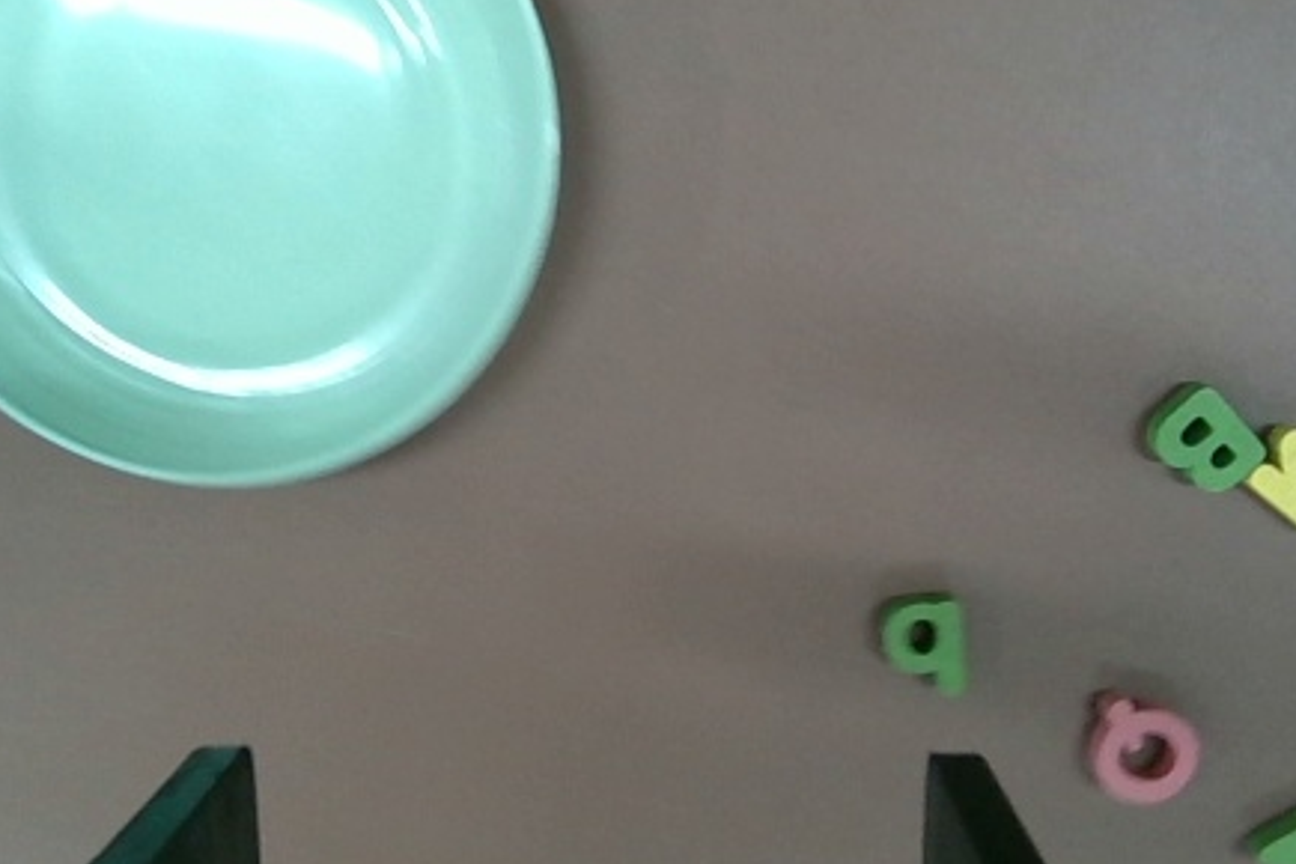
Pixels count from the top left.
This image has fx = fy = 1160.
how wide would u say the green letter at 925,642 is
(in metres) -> 0.028 m
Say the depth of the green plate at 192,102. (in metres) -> 0.336 m
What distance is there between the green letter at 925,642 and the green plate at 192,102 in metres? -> 0.279 m
